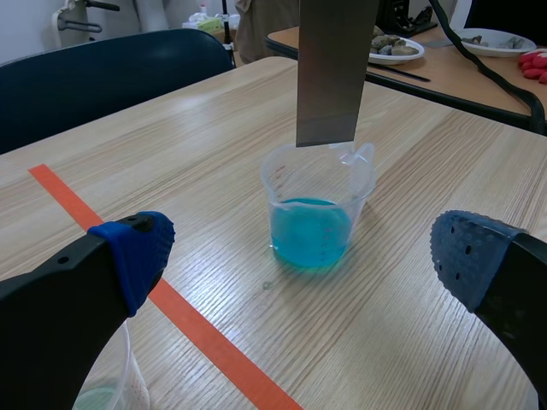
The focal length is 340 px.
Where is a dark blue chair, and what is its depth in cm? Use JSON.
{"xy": [103, 81], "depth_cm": 55.9}
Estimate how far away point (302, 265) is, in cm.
30.5
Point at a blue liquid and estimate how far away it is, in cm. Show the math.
Pixel: (312, 233)
Edges: (272, 232), (349, 232)
Size in pixels = 349 - 272 = 77 px
True size ~ 6.8 cm
Distance = focal length * true size / size in pixels = 340 * 6.8 / 77 = 30.0 cm
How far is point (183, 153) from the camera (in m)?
0.452
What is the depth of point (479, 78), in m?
0.652
